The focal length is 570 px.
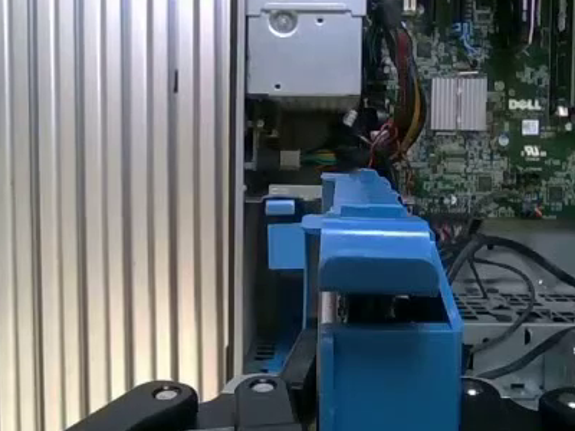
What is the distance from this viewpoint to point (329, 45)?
0.994ft

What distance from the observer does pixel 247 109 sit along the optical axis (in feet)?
1.086

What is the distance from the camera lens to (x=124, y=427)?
101mm

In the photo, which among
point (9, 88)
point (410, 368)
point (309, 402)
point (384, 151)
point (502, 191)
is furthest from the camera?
point (9, 88)

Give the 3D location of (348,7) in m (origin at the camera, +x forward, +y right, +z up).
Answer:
(0.299, 0.033, 0.112)

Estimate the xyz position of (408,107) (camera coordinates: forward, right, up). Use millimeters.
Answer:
(382, 83, 74)

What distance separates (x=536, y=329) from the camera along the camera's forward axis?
37.9 centimetres

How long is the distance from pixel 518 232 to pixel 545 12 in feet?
0.581

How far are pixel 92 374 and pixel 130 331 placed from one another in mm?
49

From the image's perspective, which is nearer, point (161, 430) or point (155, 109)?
point (161, 430)

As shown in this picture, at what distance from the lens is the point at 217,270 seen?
48.4 centimetres

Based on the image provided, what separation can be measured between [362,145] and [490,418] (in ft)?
0.982

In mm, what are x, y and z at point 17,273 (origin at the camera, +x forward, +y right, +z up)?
(490, -226, -48)

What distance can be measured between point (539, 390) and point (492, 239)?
122 mm

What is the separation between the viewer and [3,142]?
479 mm

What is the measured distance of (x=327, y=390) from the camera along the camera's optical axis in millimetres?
102

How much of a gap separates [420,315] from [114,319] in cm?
42.6

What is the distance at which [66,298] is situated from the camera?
1.609 ft

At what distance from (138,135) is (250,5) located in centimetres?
20.9

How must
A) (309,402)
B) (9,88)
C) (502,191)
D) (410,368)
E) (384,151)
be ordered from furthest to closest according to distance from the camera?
(9,88) > (502,191) > (384,151) > (309,402) > (410,368)

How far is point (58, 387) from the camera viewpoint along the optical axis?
0.498 meters

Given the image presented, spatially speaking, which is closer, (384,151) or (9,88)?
(384,151)
